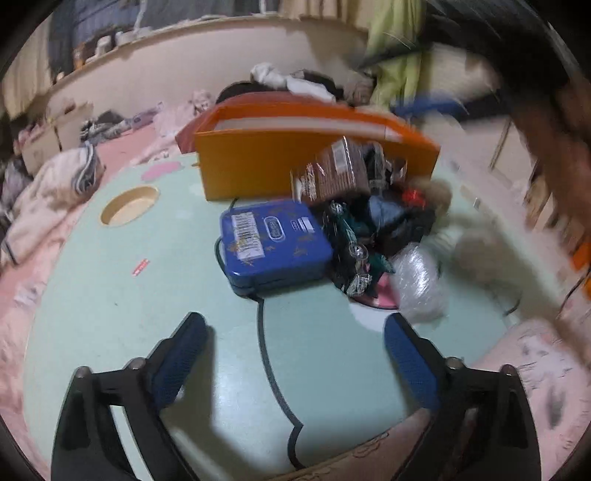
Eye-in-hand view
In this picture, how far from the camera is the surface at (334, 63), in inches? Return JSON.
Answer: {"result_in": 41.0}
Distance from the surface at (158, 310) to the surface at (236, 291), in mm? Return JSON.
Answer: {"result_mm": 53}
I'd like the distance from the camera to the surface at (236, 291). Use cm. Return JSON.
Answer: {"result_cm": 12.9}
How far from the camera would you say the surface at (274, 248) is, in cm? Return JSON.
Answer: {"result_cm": 13.1}
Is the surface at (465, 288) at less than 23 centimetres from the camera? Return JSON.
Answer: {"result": true}
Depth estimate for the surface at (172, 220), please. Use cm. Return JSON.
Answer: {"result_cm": 17.9}
